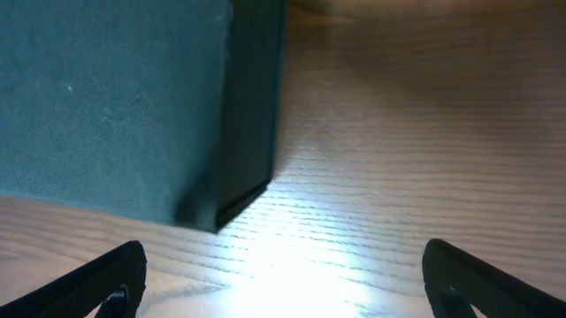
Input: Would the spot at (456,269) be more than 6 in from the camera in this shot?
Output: Nope.
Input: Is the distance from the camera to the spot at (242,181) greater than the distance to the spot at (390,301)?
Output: Nope.
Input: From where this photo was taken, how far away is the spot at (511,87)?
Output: 5.9 in.
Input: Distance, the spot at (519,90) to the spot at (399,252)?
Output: 4.3 in.
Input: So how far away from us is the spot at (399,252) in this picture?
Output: 6.9 in.
